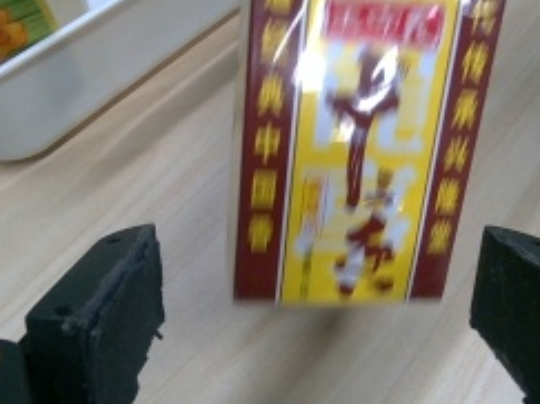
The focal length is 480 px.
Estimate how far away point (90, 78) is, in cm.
18.6
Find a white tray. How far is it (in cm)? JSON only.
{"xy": [10, 109], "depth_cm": 16.6}
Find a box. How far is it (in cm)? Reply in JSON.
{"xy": [372, 32], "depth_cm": 11.3}
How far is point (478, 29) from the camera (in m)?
0.115
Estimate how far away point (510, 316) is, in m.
0.090
